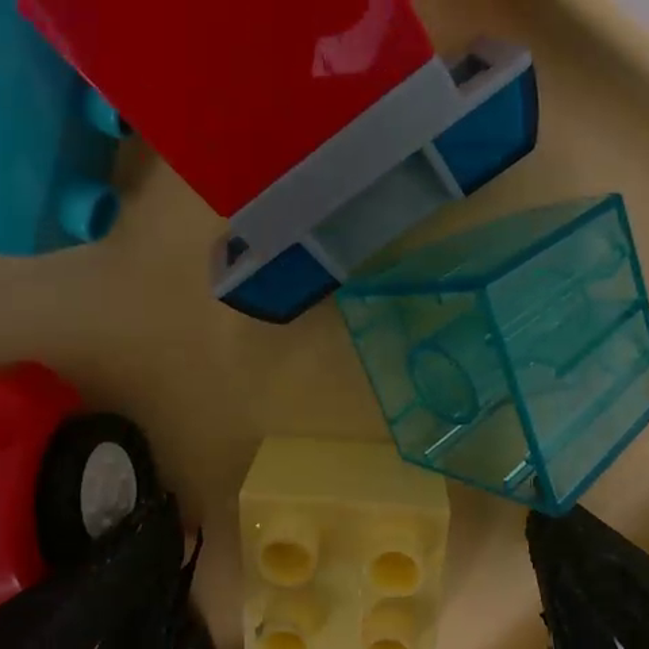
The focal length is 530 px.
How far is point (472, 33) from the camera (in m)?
0.074
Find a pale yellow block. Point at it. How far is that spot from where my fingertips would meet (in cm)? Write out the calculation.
Where the fingertips would meet: pixel (351, 521), depth ≈ 9.5 cm
Pale yellow block: pixel (344, 523), depth ≈ 7.8 cm
Ahead = object depth - fingertip depth = 7.8 - 9.5 = -1.7 cm
Right of the fingertips ≈ -0.1 cm
Down from the fingertips ≈ -0.6 cm
Straight-line distance = √(ahead² + right² + down²) = √((-1.7)² + (-0.1)² + (-0.6)²) = 1.8 cm
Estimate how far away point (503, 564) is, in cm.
10.2
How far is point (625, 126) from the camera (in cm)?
7.6
